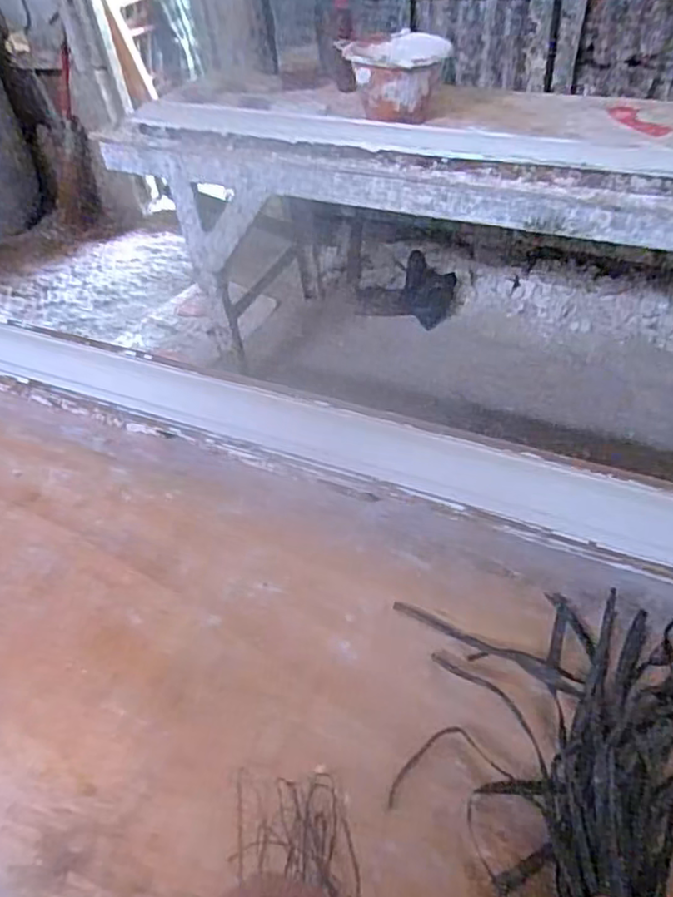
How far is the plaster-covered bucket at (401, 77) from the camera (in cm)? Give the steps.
Edges: (336, 48), (453, 48)
Actual size: about 29.3 cm
Size in the image = 453 - 336 = 117 px
Focal length: about 650 px
Depth = focal length * actual size / size in the image = 650 * 29.3 / 117 = 162.8 cm
